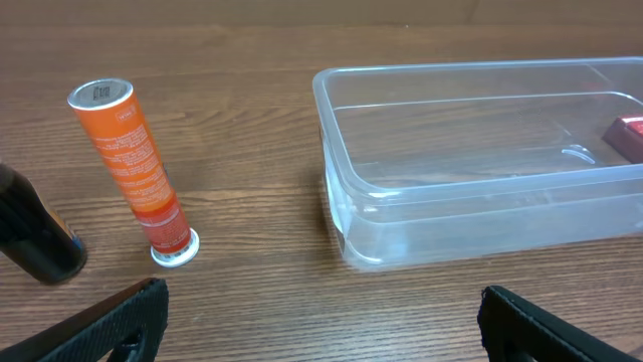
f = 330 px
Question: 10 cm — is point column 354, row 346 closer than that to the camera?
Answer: Nope.

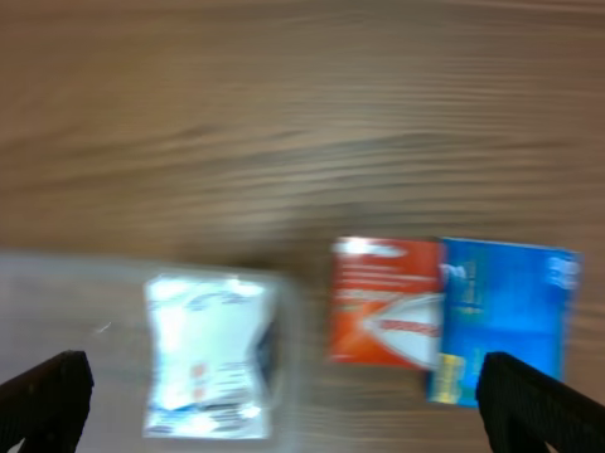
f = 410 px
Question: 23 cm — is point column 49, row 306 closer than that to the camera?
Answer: Nope.

